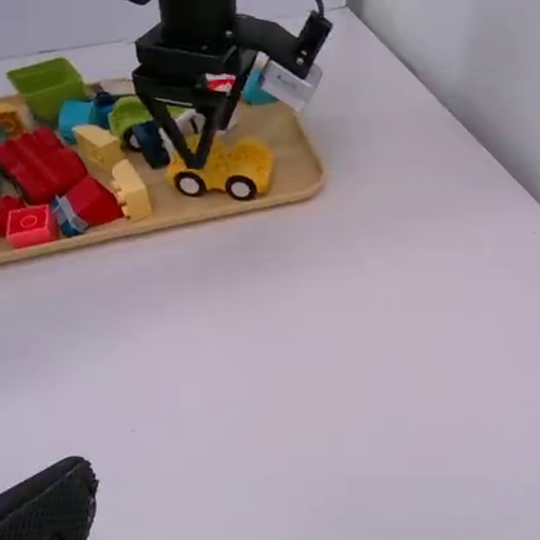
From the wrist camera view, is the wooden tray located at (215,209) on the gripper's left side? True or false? true
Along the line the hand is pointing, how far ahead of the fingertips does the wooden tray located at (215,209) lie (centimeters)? 36.3 cm
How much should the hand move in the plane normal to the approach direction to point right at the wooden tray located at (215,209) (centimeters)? left 10.3 cm, then down 4.3 cm
